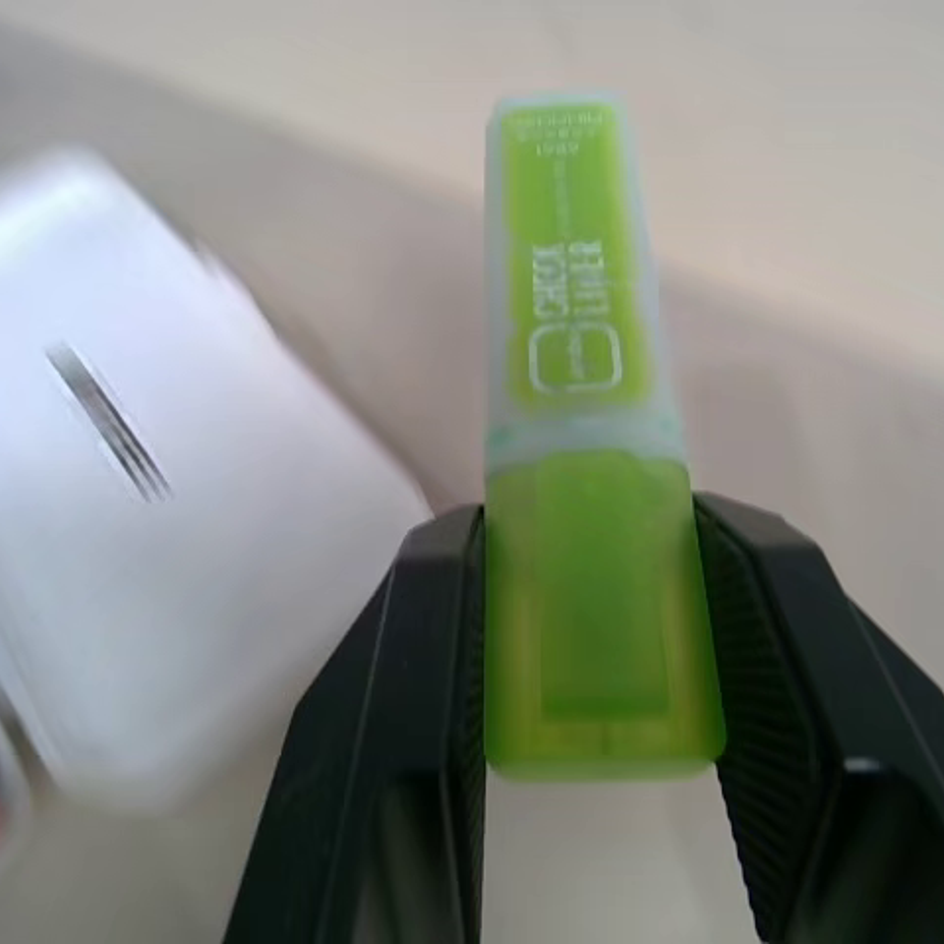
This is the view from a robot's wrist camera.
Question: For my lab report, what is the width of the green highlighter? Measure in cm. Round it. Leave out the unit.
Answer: 2

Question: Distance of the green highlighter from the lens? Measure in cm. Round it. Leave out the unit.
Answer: 8

